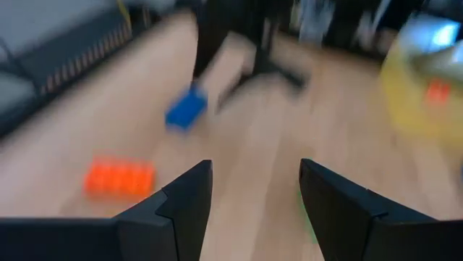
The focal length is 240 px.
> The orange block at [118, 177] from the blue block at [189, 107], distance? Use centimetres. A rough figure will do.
12 cm
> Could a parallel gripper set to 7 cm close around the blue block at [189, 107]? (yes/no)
Yes
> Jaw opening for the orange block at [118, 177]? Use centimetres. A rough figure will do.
4 cm
